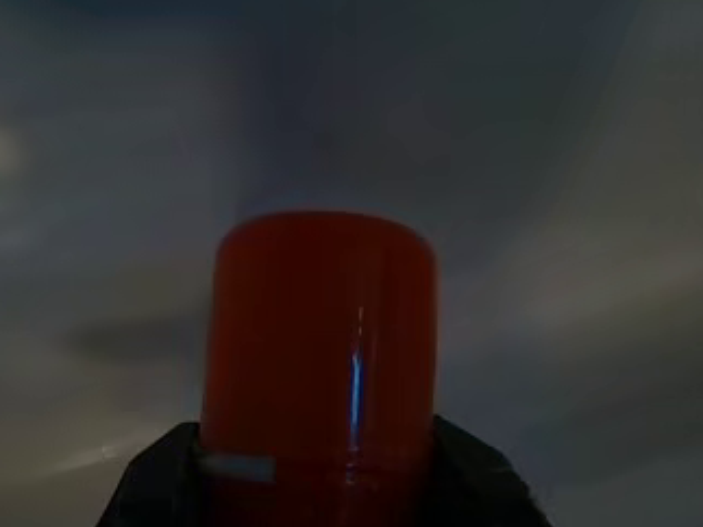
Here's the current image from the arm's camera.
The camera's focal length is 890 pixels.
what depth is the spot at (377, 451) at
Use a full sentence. In camera coordinates, the spot at (377, 451) has a depth of 8.9 centimetres.
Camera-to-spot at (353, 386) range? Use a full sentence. The distance between the lens and the spot at (353, 386) is 9.0 centimetres.
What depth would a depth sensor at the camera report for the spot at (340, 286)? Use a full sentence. The camera is separated from the spot at (340, 286) by 9.3 centimetres.
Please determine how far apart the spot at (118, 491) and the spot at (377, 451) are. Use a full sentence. The distance of the spot at (118, 491) from the spot at (377, 451) is about 2.6 centimetres.
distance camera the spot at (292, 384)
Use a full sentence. In this image, the depth of the spot at (292, 384) is roughly 9.0 centimetres.
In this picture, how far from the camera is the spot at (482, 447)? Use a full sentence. The camera sees the spot at (482, 447) at a depth of 9.5 centimetres.
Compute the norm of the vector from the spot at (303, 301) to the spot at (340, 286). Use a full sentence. Taking depth into account, the spot at (303, 301) and the spot at (340, 286) are 0.4 centimetres apart.
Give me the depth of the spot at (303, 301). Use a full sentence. The photo places the spot at (303, 301) at a depth of 9.3 centimetres.
